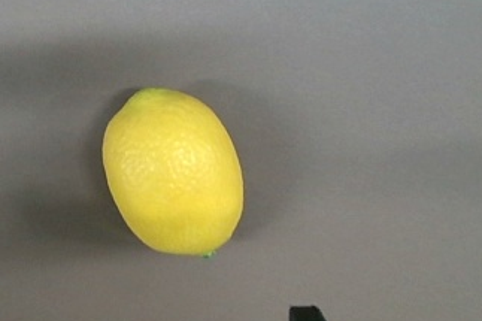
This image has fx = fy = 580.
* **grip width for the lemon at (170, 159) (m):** 0.064
